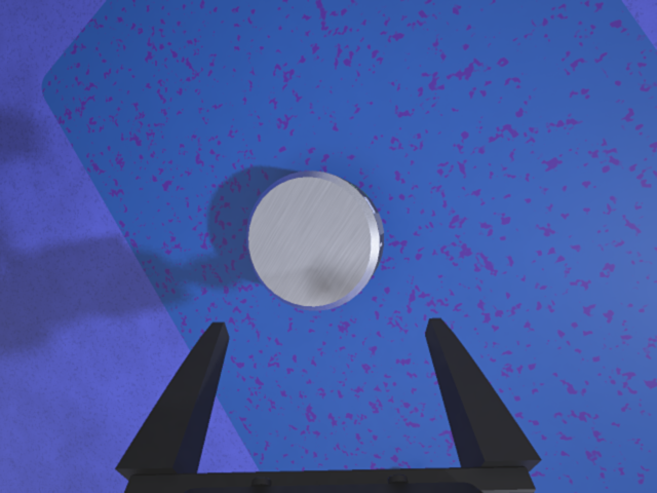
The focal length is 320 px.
Which one is deeper in the image, pixel x=245, y=20 or the can at pixel x=314, y=239?
pixel x=245, y=20

which one is more distant pixel x=545, y=47 or pixel x=118, y=84
pixel x=118, y=84

Guess how far pixel x=422, y=283 is from the lens. Measure in centimetres.
20.7 centimetres

Does pixel x=546, y=45 sit beyond the 32 centimetres mark from the camera?
no

Let me know the depth of pixel x=187, y=143. Measure in centimetres.
24.3 centimetres

